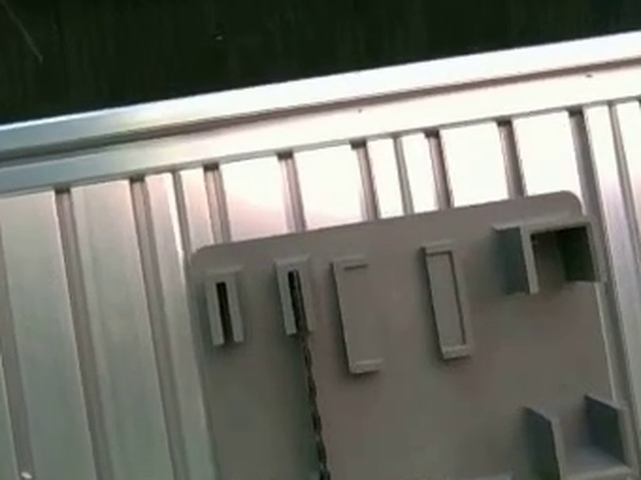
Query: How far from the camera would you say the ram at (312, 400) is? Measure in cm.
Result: 36.6 centimetres.
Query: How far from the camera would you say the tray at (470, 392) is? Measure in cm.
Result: 39.0 centimetres.
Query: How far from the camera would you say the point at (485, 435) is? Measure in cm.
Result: 38.9 centimetres.
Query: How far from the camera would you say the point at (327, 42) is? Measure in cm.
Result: 125.4 centimetres.
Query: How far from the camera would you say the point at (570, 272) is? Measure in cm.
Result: 38.7 centimetres.
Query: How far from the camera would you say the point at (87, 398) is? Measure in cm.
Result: 38.9 centimetres.
